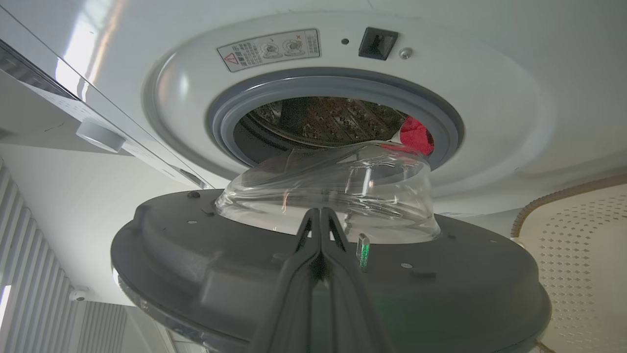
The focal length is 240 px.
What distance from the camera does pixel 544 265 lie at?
0.364 meters

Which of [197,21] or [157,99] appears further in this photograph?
[157,99]

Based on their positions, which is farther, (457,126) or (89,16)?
(457,126)

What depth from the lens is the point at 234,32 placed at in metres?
0.166

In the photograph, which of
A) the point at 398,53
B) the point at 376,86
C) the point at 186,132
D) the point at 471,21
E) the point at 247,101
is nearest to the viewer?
the point at 471,21

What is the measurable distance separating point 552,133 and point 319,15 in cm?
24.1

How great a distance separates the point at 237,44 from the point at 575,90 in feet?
0.807

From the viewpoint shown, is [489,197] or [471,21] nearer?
[471,21]

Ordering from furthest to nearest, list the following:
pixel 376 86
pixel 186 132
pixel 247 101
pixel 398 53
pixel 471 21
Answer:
pixel 186 132
pixel 247 101
pixel 376 86
pixel 398 53
pixel 471 21

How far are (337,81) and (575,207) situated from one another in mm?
400

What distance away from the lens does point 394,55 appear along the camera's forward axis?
0.175 m

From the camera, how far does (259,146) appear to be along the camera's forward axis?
0.427 metres

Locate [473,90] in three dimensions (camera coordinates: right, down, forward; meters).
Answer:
(0.137, -0.072, 0.200)

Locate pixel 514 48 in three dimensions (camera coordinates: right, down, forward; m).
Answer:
(0.120, -0.075, 0.137)

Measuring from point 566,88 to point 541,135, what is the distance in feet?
0.312

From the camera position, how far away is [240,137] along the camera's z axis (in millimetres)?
363

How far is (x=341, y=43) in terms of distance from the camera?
0.170 m

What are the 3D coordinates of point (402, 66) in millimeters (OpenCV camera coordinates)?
(71, -84, 185)

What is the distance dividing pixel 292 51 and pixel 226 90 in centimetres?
8.8

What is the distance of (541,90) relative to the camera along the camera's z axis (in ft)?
0.573

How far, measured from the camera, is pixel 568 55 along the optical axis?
0.437 feet

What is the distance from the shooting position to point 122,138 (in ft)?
1.100

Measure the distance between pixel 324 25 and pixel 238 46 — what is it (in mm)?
68
